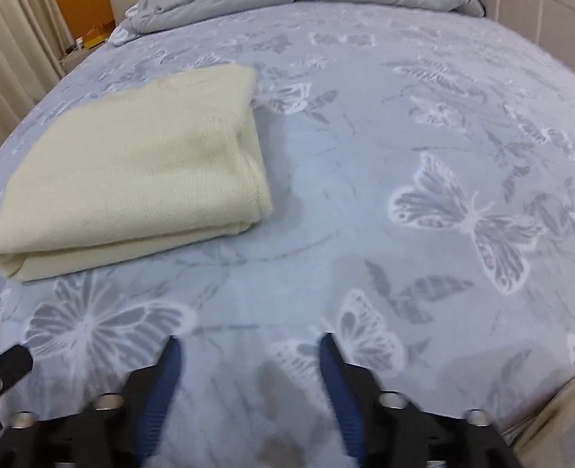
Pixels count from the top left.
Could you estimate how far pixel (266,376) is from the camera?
About 15.1 centimetres from the camera.
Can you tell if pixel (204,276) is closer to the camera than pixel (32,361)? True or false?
false
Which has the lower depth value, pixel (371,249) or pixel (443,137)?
Pixel (371,249), by the look of it.
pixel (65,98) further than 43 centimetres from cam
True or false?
true
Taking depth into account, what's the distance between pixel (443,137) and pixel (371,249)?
It comes to 16.5 centimetres.
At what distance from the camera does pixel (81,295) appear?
Roughly 19.3 centimetres.
